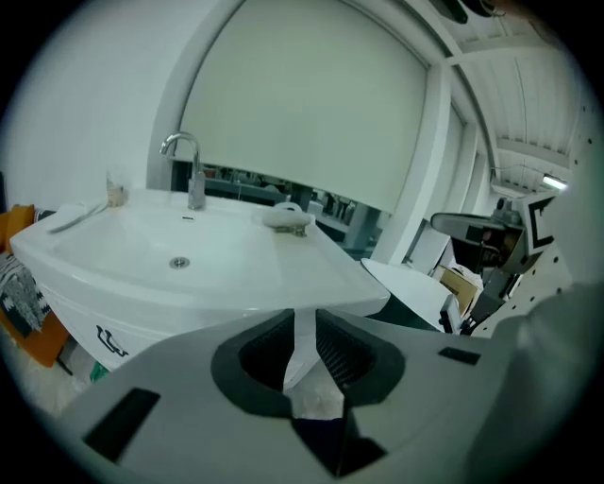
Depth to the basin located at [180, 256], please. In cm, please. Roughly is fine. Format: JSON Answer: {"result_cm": 38}
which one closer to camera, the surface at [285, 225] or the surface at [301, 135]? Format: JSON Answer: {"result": "surface at [285, 225]"}
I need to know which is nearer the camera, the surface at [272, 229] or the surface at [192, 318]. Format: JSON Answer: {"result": "surface at [192, 318]"}
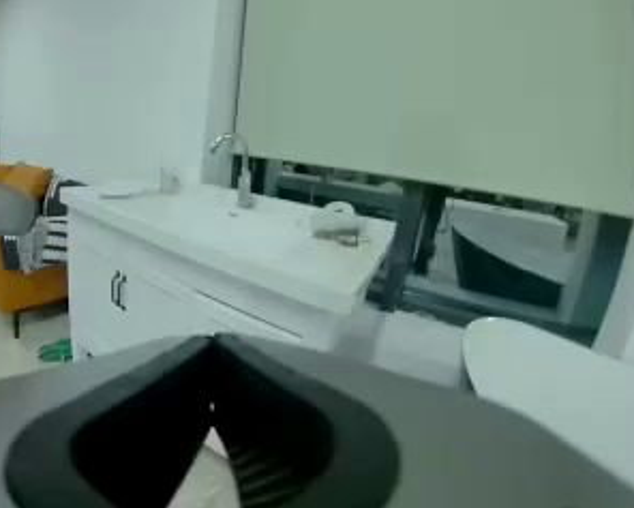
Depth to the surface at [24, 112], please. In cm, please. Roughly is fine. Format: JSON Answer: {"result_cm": 174}
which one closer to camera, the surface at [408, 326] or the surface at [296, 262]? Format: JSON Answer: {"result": "surface at [296, 262]"}
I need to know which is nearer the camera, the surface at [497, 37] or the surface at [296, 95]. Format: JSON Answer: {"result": "surface at [497, 37]"}
